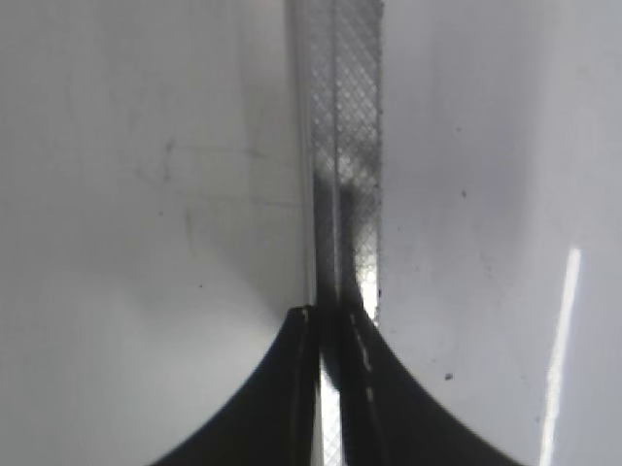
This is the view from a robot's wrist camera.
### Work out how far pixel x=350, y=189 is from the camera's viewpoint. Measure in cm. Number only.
11.2

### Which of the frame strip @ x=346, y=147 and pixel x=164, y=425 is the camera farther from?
pixel x=164, y=425

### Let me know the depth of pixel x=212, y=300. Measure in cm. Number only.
12.4

